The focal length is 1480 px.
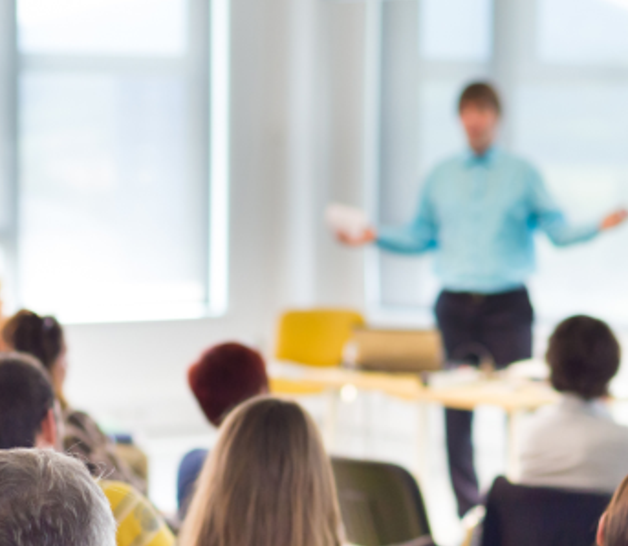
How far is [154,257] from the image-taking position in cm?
869

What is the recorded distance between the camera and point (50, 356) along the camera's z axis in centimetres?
376

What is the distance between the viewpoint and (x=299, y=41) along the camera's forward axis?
8687 mm

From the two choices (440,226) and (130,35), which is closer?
(440,226)

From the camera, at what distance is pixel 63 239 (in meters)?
8.43

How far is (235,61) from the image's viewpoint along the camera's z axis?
8747 millimetres

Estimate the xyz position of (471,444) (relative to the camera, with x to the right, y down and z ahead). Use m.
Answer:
(0.67, 0.73, 6.25)

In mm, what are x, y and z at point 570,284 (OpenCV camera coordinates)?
(1365, 63, 7818)

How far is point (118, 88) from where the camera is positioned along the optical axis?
8503 millimetres

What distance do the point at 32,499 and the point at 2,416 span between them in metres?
1.15

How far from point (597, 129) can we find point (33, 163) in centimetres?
310

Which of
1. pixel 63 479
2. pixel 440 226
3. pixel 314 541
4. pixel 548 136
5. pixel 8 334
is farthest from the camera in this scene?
pixel 548 136

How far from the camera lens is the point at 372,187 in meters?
8.71

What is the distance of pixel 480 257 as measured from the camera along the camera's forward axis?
6.41 m

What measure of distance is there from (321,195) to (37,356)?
5.08m

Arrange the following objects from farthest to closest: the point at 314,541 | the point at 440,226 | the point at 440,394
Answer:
1. the point at 440,226
2. the point at 440,394
3. the point at 314,541

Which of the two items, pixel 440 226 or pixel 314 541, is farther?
pixel 440 226

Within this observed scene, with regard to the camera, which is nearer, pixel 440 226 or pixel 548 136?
pixel 440 226

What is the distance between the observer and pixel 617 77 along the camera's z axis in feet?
24.7

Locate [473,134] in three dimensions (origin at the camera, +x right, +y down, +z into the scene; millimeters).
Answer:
(682, -592, 6317)

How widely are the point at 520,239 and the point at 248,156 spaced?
2847mm

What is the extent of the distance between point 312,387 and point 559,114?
225 cm

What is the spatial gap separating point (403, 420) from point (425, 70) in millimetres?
1982
